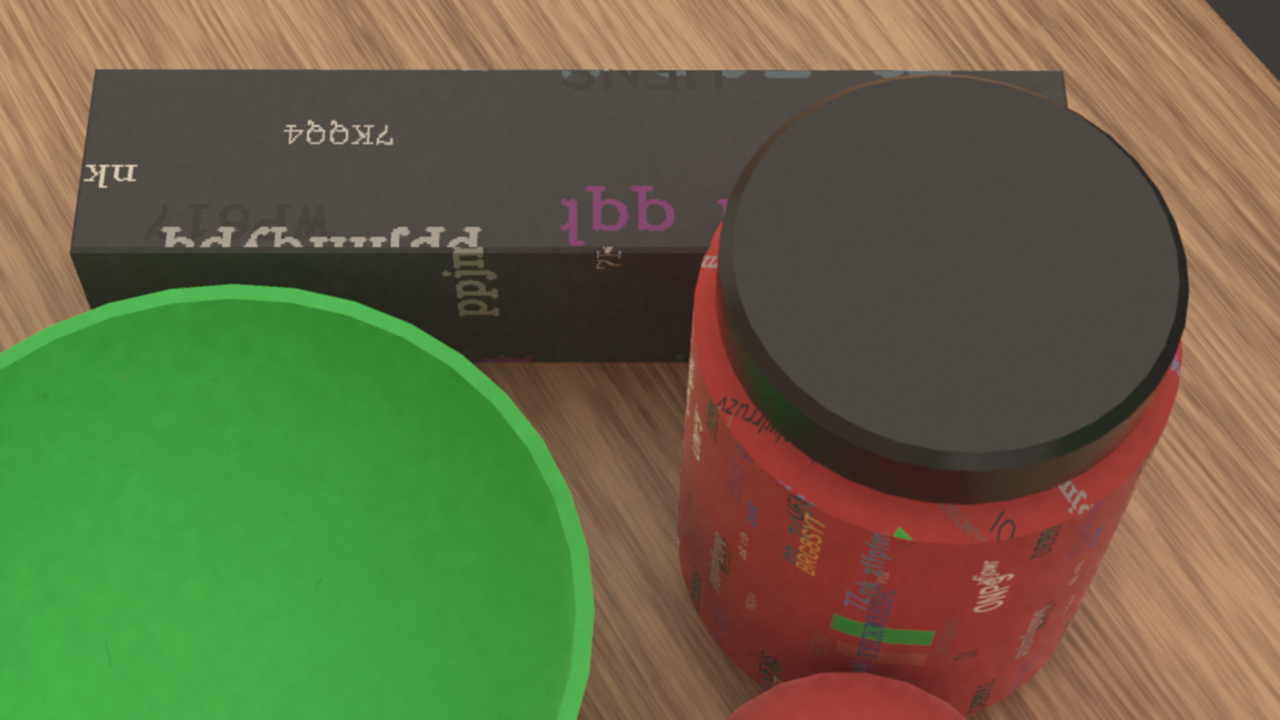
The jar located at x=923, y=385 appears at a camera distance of 32cm.
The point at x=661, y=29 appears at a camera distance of 49cm.
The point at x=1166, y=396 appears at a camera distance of 34cm.
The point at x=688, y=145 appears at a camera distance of 42cm.
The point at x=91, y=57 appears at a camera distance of 48cm.
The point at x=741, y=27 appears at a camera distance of 49cm.
